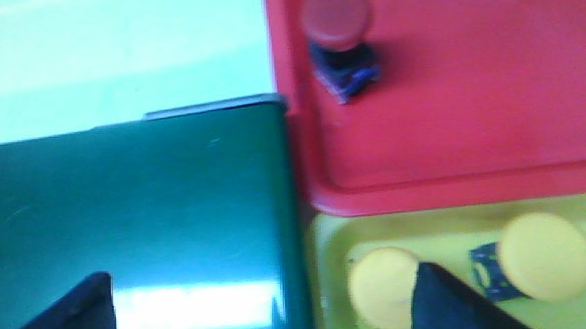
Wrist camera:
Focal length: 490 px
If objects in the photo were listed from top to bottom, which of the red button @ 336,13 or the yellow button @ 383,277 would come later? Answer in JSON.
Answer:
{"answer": "the yellow button"}
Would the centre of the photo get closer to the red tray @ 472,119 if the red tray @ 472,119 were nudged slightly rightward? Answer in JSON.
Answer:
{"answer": "no"}
